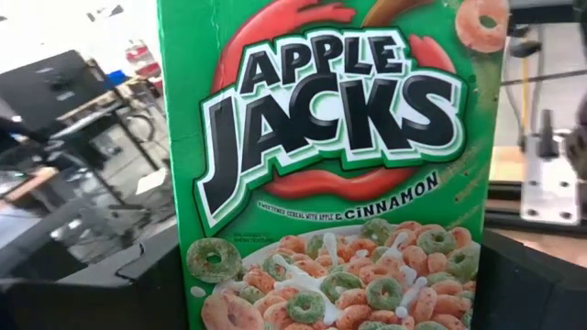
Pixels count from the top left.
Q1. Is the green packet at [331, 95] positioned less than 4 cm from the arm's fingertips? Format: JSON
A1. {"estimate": false}

